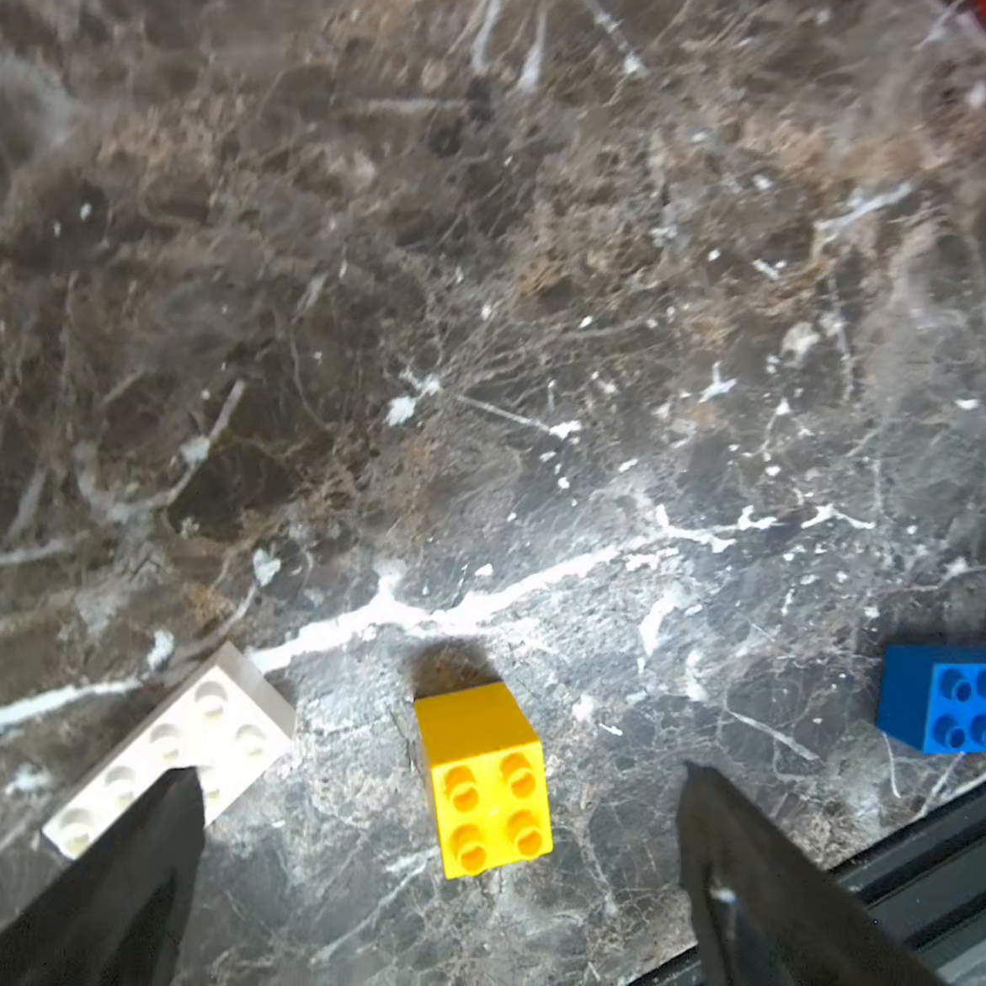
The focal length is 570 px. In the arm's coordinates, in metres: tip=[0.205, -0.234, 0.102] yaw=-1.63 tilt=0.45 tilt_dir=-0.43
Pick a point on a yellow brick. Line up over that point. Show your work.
Yellow brick: at (483, 776)
Spot straight below the gripper: (389, 630)
Gap right in the image ≈ 0.023 m
Gap up in the image ≈ -0.029 m
Image right, in the arm's axes = (cos(yaw), sin(yaw)) = (cos(-1.63), sin(-1.63)) = (-0.059, -0.998)
Image up, in the arm's axes = (-sin(yaw), cos(yaw)) = (0.998, -0.059)
Move = gap right × image right + gap up × image up = 0.023 × (-0.059, -0.998) + (-0.029) × (0.998, -0.059) = (-0.030, -0.021) m
Goal = tip + move = (0.205, -0.234) + (-0.030, -0.021) = (0.175, -0.255) m
Length of the move = √((-0.030)² + (-0.021)²) = 0.037 m
Lined up to begin with (within 0.02 m)? 0.037 ≥ 0.02, so no
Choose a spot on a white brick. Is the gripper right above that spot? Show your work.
White brick: at (197, 736)
Spot straight below the gripper: (389, 630)
Gap right in the image ≈ -0.056 m
Gap up in the image ≈ -0.020 m
Image right, in the arm's axes = (cos(yaw), sin(yaw)) = (cos(-1.63), sin(-1.63)) = (-0.059, -0.998)
Image up, in the arm's axes = (-sin(yaw), cos(yaw)) = (0.998, -0.059)
Move = gap right × image right + gap up × image up = -0.056 × (-0.059, -0.998) + (-0.020) × (0.998, -0.059) = (-0.017, 0.057) m
Goal = tip + move = (0.205, -0.234) + (-0.017, 0.057) = (0.188, -0.177) m
Length of the move = √((-0.017)² + 0.057²) = 0.059 m
Lined up (within 0.02 m)? 0.059 ≥ 0.02, so no
